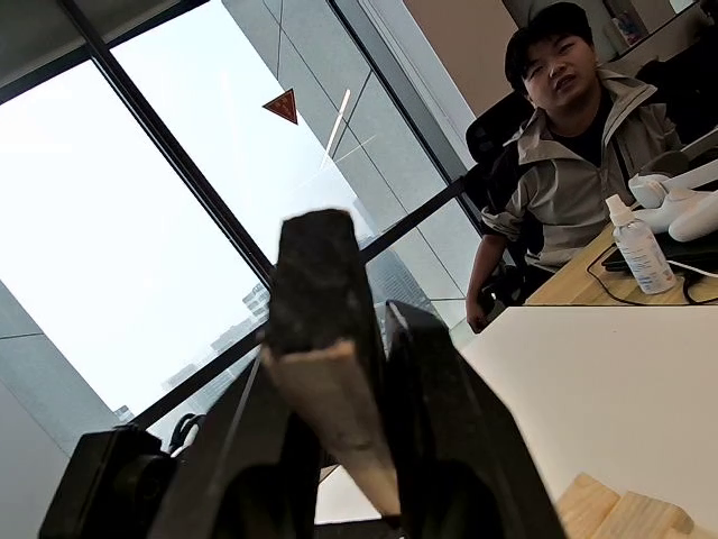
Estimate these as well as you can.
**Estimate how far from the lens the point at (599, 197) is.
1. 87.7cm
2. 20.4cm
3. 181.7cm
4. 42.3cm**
1.

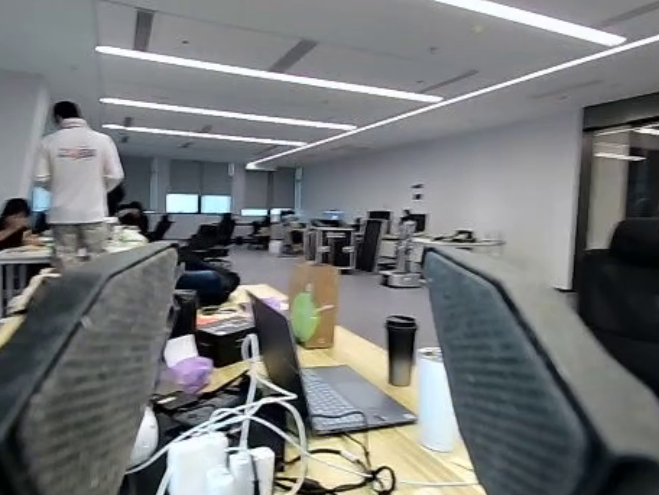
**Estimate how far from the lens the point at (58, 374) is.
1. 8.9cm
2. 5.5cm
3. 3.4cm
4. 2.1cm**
2.

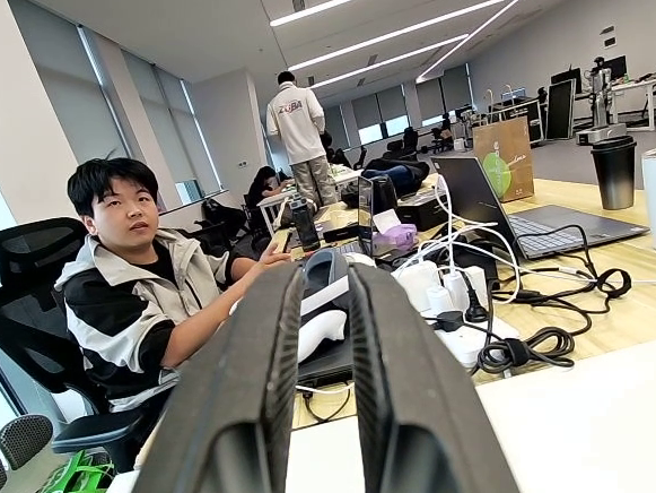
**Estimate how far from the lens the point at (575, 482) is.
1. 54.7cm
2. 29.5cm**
2.

